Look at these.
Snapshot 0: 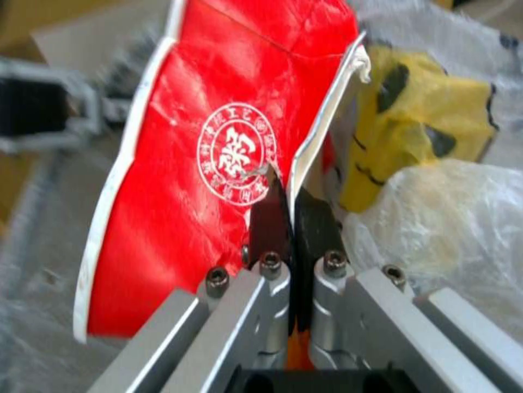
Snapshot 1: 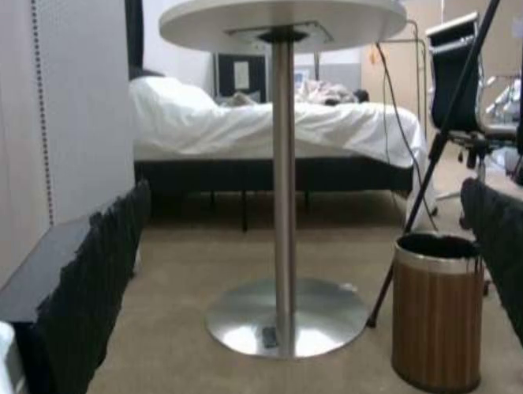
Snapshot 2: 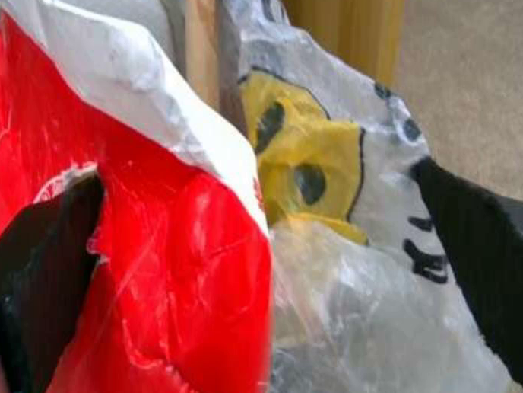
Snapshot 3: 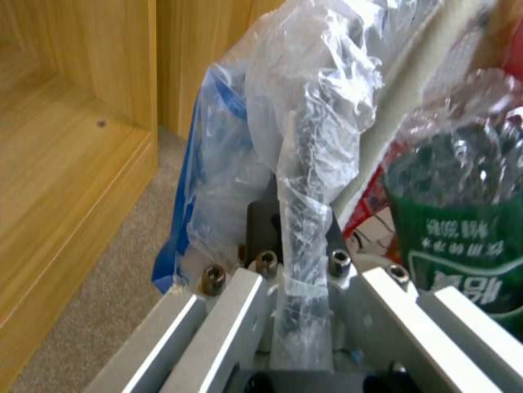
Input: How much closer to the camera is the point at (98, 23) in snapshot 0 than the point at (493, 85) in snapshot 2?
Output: 430 mm
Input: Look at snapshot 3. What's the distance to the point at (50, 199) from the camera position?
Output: 357 mm
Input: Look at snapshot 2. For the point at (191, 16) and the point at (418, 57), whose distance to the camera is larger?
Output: the point at (418, 57)
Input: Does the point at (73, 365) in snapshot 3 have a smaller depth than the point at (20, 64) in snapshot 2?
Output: no
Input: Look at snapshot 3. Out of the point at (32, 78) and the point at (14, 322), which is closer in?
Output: the point at (14, 322)
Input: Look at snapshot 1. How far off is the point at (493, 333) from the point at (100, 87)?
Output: 1544 mm
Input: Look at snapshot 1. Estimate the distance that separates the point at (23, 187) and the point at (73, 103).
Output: 263 mm
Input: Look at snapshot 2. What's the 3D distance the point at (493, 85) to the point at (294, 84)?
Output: 820 mm
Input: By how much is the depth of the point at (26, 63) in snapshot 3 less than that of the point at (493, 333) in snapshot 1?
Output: 760 mm
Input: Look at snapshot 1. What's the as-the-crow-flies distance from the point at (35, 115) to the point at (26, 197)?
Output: 198 mm
